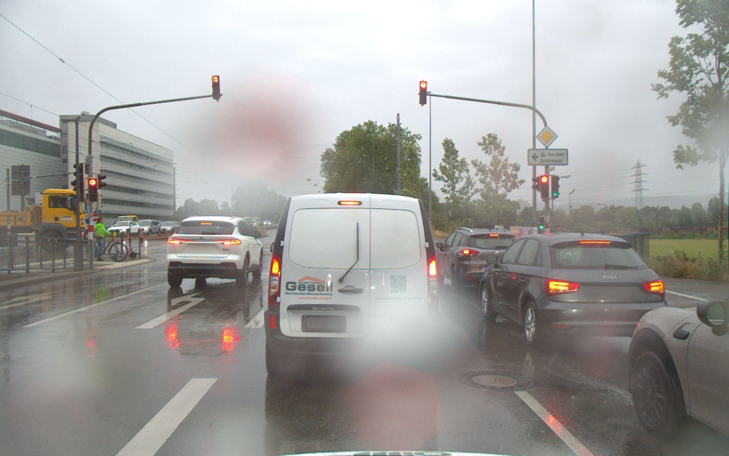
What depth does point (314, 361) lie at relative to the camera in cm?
563

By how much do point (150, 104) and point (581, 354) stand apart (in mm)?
19685

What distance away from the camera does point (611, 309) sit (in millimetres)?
7267

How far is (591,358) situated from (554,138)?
1716 centimetres

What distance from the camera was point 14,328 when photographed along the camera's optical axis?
49.3 ft

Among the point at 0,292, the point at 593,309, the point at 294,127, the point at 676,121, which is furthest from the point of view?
the point at 676,121

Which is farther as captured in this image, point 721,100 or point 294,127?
point 721,100

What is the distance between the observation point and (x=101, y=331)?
22.6 metres

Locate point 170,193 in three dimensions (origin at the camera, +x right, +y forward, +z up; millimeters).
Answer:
(-4564, 14009, 665)

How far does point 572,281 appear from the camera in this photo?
739cm

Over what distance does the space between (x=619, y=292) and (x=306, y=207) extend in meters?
3.98

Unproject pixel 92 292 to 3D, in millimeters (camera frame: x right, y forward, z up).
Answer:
(-10290, 22682, -2392)

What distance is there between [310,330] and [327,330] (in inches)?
6.6

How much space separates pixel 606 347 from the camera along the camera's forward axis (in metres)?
7.22

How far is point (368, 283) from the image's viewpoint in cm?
575

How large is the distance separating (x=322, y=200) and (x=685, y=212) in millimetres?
19614

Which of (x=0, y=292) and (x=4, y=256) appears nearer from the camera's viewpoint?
(x=0, y=292)

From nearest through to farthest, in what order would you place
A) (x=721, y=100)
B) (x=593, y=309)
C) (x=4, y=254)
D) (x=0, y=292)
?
(x=593, y=309), (x=0, y=292), (x=4, y=254), (x=721, y=100)

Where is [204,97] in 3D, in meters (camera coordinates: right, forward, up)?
(-6.18, 22.77, 4.51)

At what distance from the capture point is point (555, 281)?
742 cm

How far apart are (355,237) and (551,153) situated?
18.9m

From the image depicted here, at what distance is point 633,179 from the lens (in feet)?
73.5

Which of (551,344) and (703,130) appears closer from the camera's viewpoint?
(551,344)
